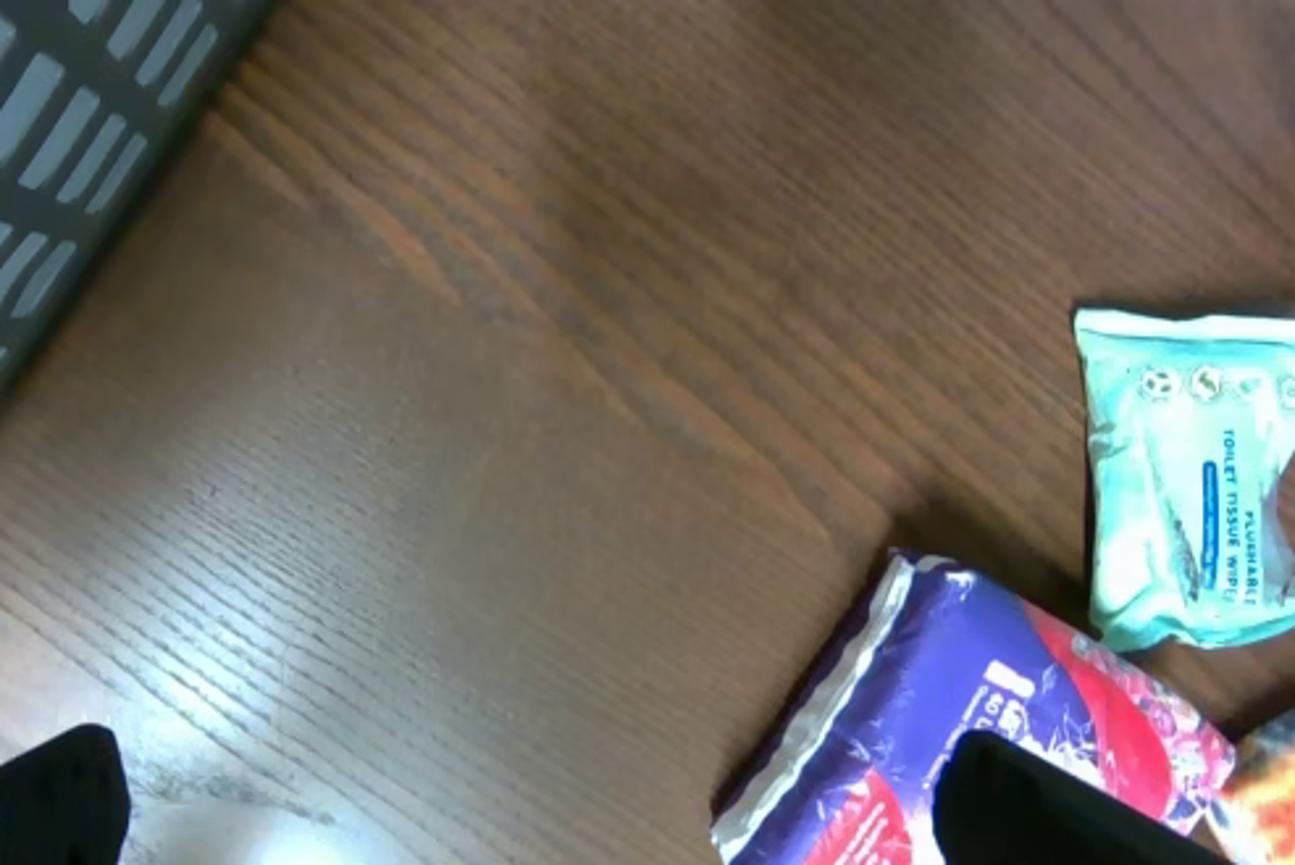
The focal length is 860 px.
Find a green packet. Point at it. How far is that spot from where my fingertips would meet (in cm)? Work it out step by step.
Where the fingertips would meet: pixel (516, 777), depth ≈ 9.5 cm
Green packet: pixel (1207, 385), depth ≈ 30.2 cm
Ahead = object depth - fingertip depth = 30.2 - 9.5 = 20.7 cm
Right of the fingertips ≈ 24.5 cm
Down from the fingertips ≈ -6.6 cm
Distance = √(ahead² + right² + down²) = √(20.7² + 24.5² + (-6.6)²) = 32.7 cm
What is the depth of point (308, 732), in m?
0.31
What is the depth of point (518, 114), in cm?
29.4
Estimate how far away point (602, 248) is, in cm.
30.0
